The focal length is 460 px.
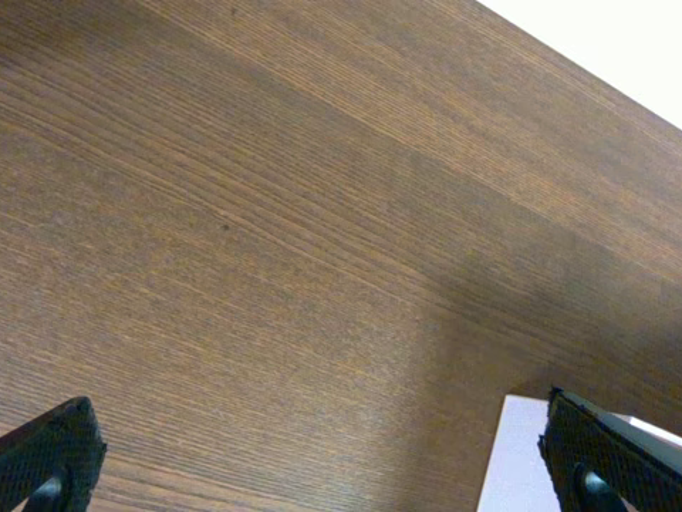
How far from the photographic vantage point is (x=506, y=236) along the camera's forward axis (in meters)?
0.35

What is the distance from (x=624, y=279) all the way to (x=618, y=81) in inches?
6.82

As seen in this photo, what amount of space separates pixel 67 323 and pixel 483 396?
0.864 feet

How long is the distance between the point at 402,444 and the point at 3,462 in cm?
25.9

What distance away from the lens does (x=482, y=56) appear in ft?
1.23

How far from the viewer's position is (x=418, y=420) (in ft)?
0.98

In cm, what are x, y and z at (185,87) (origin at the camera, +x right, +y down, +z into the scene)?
(-9.8, -10.6, 28.7)

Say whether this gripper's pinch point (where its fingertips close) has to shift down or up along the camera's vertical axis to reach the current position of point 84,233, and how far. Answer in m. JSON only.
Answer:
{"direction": "up", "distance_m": 0.046}

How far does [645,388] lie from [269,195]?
1.076 feet

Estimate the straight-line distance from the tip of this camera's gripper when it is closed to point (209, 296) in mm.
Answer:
189

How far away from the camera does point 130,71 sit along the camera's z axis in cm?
27.7

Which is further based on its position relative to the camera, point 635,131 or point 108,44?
point 635,131

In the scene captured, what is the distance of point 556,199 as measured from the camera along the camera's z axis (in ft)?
1.22

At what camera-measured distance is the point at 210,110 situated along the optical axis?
0.29m

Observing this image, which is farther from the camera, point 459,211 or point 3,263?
point 459,211

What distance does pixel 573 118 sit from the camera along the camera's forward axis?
39.5cm

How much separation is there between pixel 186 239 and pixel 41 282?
0.08 m

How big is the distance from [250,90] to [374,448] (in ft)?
0.80

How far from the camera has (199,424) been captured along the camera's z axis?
0.26 m

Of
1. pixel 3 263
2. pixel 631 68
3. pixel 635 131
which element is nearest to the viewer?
pixel 3 263

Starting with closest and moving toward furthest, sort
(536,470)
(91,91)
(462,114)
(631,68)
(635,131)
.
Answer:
(91,91)
(536,470)
(462,114)
(631,68)
(635,131)

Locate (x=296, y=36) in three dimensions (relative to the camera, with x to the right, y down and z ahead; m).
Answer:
(-0.032, -0.153, 0.320)

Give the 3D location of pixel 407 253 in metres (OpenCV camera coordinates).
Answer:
(0.045, -0.001, 0.318)

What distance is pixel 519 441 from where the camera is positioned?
308 millimetres

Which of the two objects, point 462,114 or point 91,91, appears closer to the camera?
point 91,91

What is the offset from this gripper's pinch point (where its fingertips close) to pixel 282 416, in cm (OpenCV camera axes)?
(-3.1, 6.0, 17.6)

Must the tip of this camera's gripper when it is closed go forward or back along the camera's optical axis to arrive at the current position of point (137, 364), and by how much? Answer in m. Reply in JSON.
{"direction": "forward", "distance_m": 0.155}
